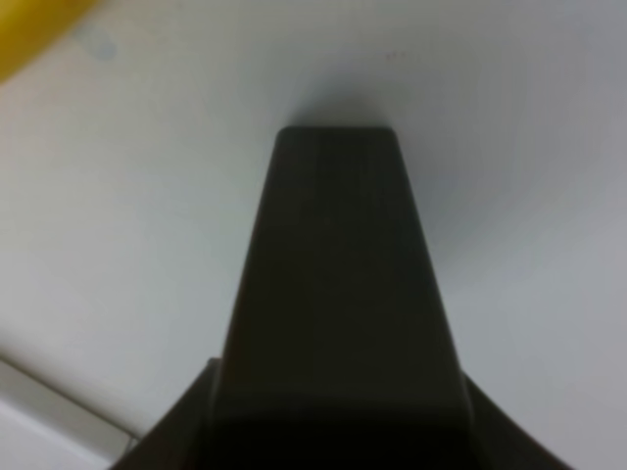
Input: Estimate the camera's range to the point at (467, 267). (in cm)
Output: 18.2 centimeters.
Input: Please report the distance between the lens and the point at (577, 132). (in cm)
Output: 15.9 centimeters.
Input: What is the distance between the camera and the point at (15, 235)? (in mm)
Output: 188 millimeters.
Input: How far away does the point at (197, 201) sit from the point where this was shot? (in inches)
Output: 7.0 inches.
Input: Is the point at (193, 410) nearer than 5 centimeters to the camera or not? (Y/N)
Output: N.
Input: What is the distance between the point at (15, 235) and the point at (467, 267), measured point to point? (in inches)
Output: 5.6 inches.
